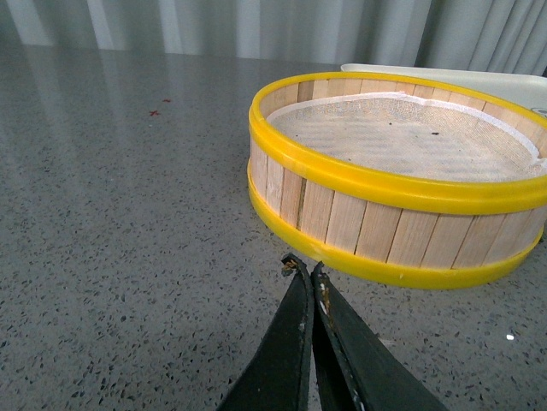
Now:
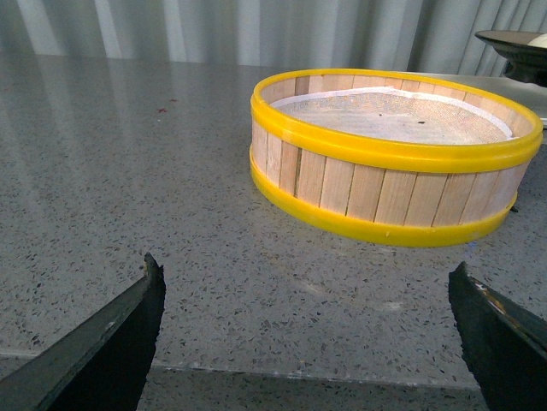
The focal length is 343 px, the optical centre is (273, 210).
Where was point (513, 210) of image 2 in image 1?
[539, 241]
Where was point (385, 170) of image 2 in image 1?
[401, 210]
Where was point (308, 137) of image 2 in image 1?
[313, 167]
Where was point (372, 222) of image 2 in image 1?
[384, 262]
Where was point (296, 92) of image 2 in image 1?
[298, 99]
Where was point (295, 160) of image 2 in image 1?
[298, 190]
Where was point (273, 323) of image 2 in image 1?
hidden
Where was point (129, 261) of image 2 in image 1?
[110, 310]
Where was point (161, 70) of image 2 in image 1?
[155, 64]
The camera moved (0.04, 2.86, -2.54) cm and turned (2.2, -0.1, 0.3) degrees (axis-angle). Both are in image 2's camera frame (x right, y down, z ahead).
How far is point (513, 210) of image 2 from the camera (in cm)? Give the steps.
Same point in image 1: (539, 241)
Lens distortion: small
With the camera's turn undone = (539, 241) rotated by (-2.2, 0.1, -0.3) degrees = (541, 253)
Parallax in y = 253 − 210 = 43 px
Pixels from centre = 253 − 210 = 43 px
Depth = (focal length × move down − pixels from centre × move ahead) / parallax = (343 × 2.86 − 43 × (-2.54)) / 43 = (980.98 − (-109.22)) / 43 = 1090.2 / 43 = 25.4 cm
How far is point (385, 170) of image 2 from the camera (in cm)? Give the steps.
Same point in image 1: (401, 210)
Lens distortion: small
With the camera's turn undone = (401, 210) rotated by (-2.2, 0.1, -0.3) degrees = (402, 223)
Parallax in y = 223 − 170 = 53 px
Pixels from centre = 223 − 210 = 13 px
Depth = (focal length × move down − pixels from centre × move ahead) / parallax = (343 × 2.86 − 13 × (-2.54)) / 53 = (980.98 − (-33.02)) / 53 = 1014 / 53 = 19.1 cm
